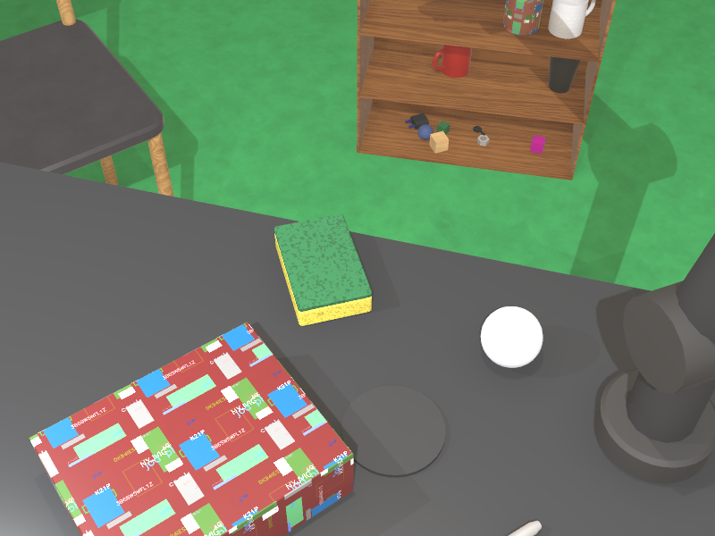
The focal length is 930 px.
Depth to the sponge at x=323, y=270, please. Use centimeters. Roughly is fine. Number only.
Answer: 91
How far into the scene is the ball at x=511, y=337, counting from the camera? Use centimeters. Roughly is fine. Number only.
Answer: 83
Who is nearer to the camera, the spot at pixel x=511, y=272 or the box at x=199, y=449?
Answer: box at x=199, y=449
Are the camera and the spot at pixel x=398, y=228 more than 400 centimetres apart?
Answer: No.
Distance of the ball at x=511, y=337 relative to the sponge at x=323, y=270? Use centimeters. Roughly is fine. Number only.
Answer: 20
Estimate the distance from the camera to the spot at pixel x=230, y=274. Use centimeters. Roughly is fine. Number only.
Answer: 94
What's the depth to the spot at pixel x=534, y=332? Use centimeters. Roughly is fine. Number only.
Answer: 83
